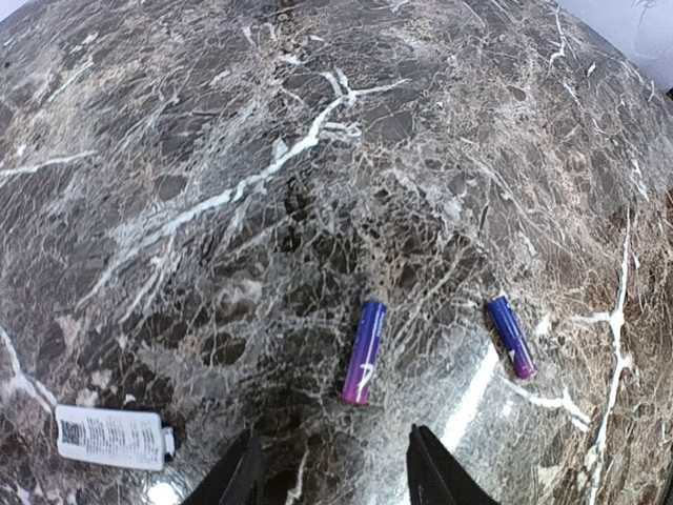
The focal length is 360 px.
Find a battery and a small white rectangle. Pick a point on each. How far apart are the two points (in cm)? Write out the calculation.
Battery: pixel (368, 339), depth ≈ 14.6 cm
Small white rectangle: pixel (124, 439), depth ≈ 11.8 cm
Difference across the image ≈ 10.8 cm
Depth difference = 14.6 - 11.8 = 2.8 cm
Total distance = sqrt(difference across the image^2 + depth difference^2) = sqrt(10.8^2 + 2.8^2) = 11.2 cm
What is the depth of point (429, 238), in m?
0.17
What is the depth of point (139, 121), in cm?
17.8
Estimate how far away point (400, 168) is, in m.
0.19
